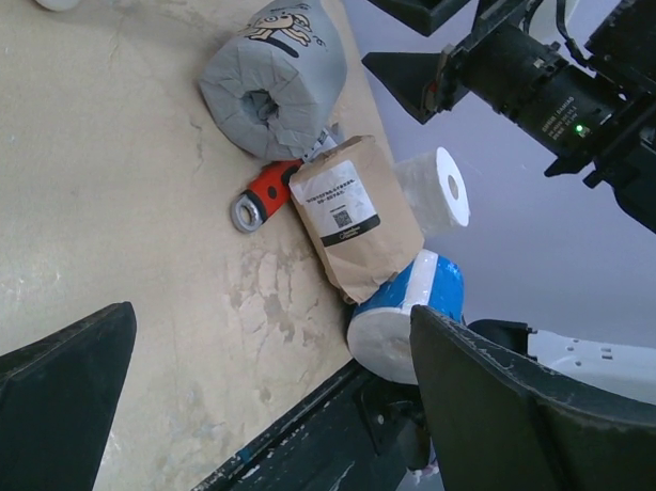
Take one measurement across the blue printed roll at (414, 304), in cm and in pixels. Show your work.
True size ≈ 14.2 cm
Edge pixels: (369, 370), (446, 260)
Size in the image = √((446 − 369)² + (370 − 260)²) = 134 px
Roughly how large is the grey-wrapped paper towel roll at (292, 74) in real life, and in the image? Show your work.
True size ≈ 14.2 cm
Edge pixels: (229, 138), (337, 30)
Size in the image = √((337 − 229)² + (138 − 30)²) = 153 px
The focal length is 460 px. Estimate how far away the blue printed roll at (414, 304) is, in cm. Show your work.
Distance from the camera = focal length × true size / size in the image = 460 × 14.2 / 134 = 48.7 cm
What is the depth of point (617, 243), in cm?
64.5
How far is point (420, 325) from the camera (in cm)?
13.5
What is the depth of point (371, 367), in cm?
49.0
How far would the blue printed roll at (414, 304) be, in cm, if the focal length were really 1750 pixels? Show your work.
Distance from the camera = focal length × true size / size in the image = 1750 × 14.2 / 134 = 185.4 cm
